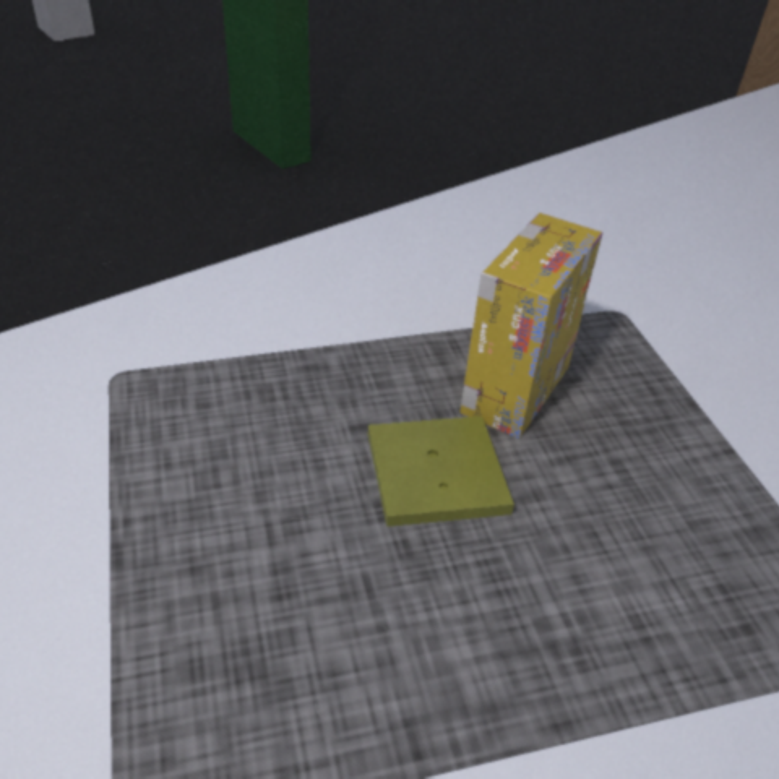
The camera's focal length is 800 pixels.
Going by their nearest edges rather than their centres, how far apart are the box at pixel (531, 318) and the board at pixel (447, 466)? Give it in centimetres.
0.4 cm.
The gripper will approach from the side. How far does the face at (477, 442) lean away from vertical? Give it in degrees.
90 deg.
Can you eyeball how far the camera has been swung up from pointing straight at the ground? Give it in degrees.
48 deg.
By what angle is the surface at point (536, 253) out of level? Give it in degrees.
0 deg.
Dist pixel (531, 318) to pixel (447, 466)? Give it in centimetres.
12.8 cm.
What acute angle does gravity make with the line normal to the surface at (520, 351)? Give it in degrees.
90 deg.
